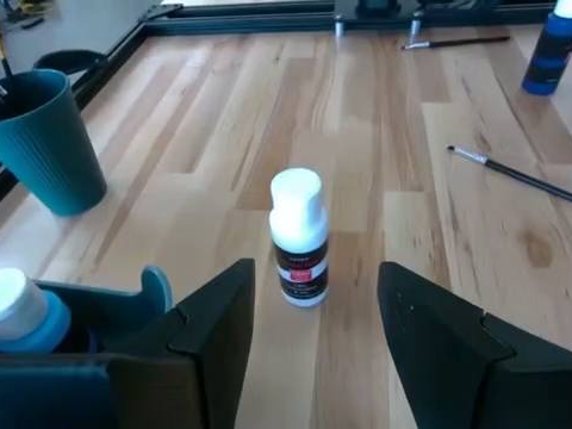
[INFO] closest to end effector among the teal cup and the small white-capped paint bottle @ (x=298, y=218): small white-capped paint bottle
